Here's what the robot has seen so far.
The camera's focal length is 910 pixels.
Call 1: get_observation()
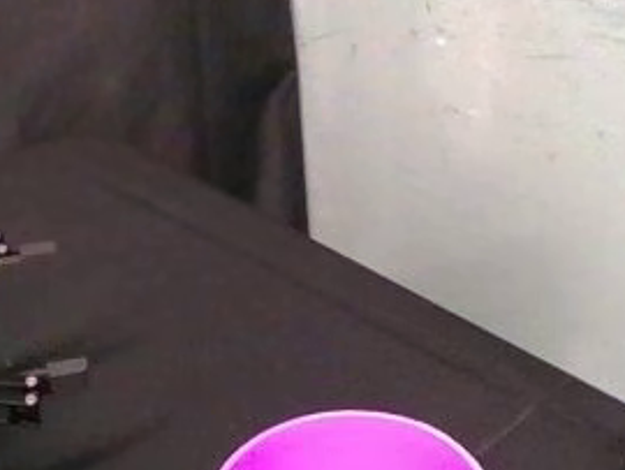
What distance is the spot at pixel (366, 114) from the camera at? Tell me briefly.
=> Looks like 1.046m.
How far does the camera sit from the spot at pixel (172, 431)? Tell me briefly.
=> Maybe 0.525m.
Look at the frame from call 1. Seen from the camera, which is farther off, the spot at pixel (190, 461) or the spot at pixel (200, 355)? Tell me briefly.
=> It would be the spot at pixel (200, 355).
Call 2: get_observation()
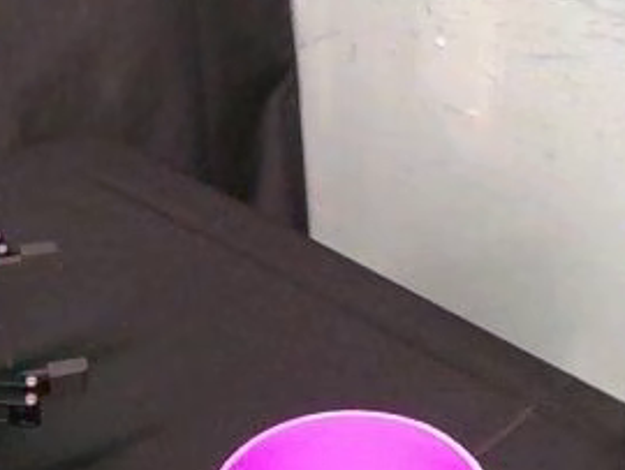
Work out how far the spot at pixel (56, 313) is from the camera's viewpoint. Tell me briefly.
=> 0.640m or so.
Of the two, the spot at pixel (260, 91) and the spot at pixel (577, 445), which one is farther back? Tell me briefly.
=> The spot at pixel (260, 91) is the more distant one.
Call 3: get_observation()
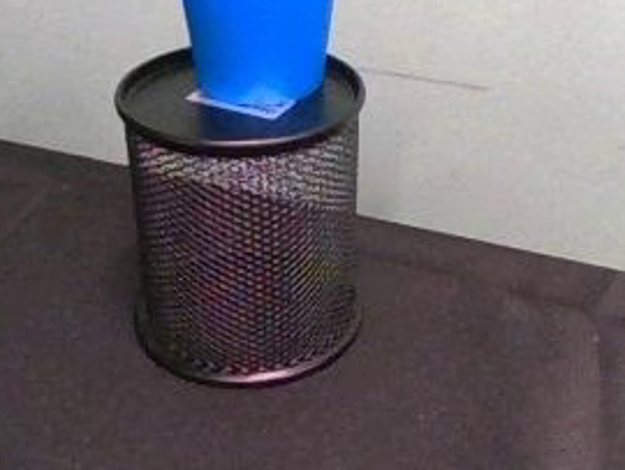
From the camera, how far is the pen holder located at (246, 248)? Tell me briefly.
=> The camera is 0.293m from the pen holder located at (246, 248).
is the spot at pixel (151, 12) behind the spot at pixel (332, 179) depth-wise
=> Yes
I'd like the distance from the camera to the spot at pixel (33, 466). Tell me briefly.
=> About 0.294m from the camera.
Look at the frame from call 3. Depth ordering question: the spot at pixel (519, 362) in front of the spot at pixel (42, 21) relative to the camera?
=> Yes
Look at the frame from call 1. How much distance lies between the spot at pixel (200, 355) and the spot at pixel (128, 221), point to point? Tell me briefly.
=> approx 0.206m
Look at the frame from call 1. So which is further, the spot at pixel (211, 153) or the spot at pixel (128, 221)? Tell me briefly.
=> The more distant is the spot at pixel (211, 153).
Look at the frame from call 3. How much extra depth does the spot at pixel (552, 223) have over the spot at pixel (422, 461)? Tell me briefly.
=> Close to 0.386m.
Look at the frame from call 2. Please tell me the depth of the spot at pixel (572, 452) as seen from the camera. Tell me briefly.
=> It's 0.498m away.
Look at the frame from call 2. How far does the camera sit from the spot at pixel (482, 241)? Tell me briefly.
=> It's 0.969m away.
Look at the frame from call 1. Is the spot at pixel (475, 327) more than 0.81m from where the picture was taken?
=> No
